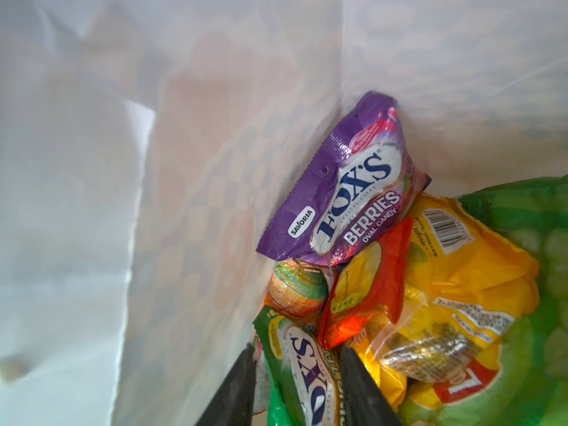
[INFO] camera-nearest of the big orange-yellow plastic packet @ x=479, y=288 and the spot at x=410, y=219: the big orange-yellow plastic packet @ x=479, y=288
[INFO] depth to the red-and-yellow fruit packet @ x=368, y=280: 7.1 in
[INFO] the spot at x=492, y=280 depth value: 5.5 in
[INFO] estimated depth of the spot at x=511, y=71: 4.0 in
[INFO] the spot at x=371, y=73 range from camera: 5.0 in
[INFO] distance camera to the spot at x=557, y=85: 4.0 in
